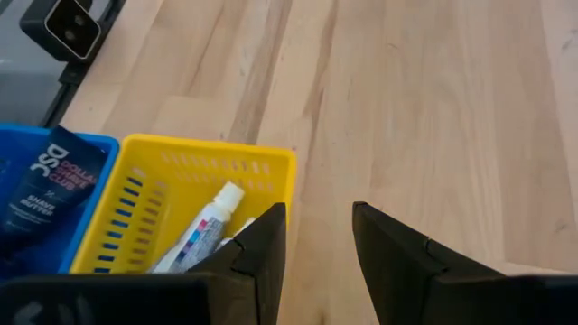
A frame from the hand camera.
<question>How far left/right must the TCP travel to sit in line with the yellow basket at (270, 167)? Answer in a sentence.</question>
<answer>The horizontal offset in the image from the tool tip to the yellow basket at (270, 167) is 0.023 meters left.</answer>
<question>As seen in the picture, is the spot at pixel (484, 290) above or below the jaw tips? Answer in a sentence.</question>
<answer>In the picture, the spot at pixel (484, 290) is below the jaw tips.</answer>
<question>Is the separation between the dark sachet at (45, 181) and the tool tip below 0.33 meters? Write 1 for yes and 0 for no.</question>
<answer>1</answer>
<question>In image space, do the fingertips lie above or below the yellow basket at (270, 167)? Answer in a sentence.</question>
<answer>In the photo, the fingertips are below the yellow basket at (270, 167).</answer>
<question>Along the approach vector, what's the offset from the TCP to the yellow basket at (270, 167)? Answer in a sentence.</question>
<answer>The fingertips would draw even with the yellow basket at (270, 167) after a forward move of 0.076 meters.</answer>
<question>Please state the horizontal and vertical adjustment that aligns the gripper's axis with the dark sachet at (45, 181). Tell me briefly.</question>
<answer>Go 0.169 meters left and 0.020 meters down.</answer>
